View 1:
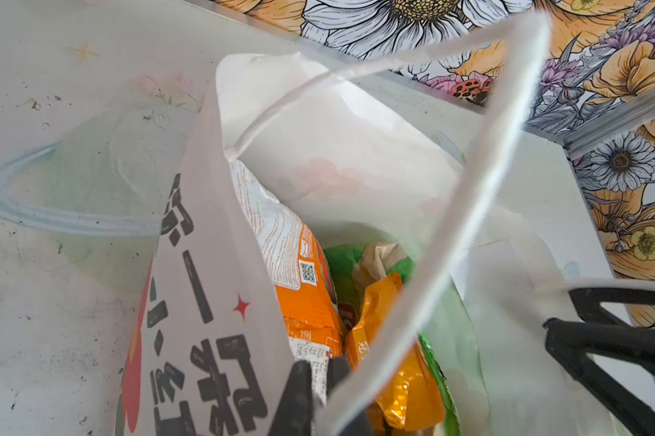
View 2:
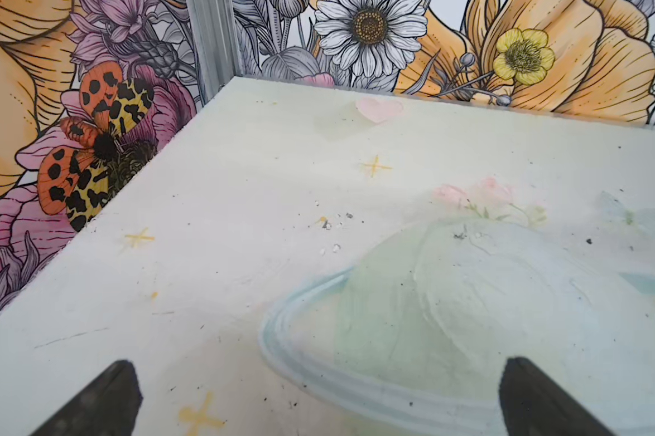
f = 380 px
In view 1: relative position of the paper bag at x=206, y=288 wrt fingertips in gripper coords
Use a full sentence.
The hand-frame displacement from the fingertips to the paper bag at x=206, y=288 is 1.4 in to the left, 0.1 in up and 1.2 in forward.
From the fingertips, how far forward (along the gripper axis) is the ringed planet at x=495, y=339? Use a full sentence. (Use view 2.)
The forward distance from the fingertips along the gripper's axis to the ringed planet at x=495, y=339 is 3.5 in.
